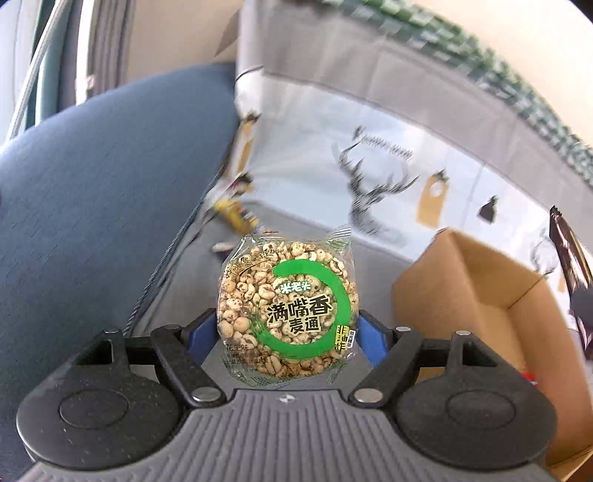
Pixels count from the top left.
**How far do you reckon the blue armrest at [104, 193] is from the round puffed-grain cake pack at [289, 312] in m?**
approx. 0.145 m

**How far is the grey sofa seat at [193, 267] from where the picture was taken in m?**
approx. 0.313 m

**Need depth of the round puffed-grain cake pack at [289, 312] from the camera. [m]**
approx. 0.131 m

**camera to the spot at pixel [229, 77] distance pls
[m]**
approx. 0.423 m

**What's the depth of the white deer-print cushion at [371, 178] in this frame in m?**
approx. 0.512 m

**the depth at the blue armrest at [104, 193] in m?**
approx. 0.155 m

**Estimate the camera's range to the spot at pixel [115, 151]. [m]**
approx. 0.173 m

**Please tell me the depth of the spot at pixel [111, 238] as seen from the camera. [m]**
approx. 0.159 m

